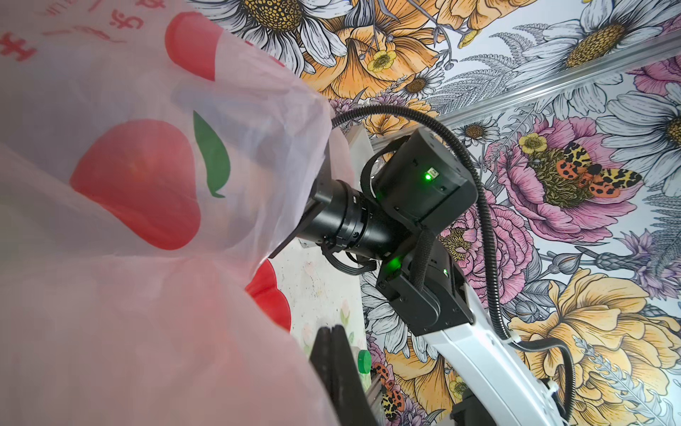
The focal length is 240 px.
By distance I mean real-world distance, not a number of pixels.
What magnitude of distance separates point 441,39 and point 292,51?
31.7cm

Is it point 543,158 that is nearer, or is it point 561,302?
point 561,302

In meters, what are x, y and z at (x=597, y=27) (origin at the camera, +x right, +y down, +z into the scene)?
(0.587, -0.365, 0.526)

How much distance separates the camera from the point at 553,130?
66.4 cm

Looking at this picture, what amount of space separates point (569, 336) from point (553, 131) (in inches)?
19.68

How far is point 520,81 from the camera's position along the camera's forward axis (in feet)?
2.19

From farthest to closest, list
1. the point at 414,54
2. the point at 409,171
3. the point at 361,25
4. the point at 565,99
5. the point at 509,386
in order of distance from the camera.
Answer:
the point at 565,99 → the point at 414,54 → the point at 361,25 → the point at 509,386 → the point at 409,171

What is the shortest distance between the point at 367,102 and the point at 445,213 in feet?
1.82

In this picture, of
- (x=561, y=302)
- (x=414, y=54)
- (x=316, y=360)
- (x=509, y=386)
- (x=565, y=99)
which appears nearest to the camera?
(x=316, y=360)

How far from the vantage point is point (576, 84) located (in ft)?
2.12

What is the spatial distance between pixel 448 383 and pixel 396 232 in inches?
28.15

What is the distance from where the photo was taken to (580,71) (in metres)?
0.63

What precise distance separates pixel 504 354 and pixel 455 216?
0.509 feet

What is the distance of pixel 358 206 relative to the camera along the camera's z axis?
0.21 m

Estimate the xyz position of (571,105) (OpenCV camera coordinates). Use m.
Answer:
(0.656, -0.254, 0.651)

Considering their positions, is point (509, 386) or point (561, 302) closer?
point (509, 386)

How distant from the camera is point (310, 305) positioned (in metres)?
0.54

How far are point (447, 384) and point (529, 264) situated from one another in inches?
15.68

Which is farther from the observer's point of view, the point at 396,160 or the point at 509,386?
the point at 509,386

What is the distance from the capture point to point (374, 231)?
0.717ft

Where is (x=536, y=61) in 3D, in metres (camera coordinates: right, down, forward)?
(0.518, -0.339, 0.602)

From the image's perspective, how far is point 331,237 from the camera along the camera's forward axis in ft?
0.68

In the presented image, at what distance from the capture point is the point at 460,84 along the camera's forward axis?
651mm
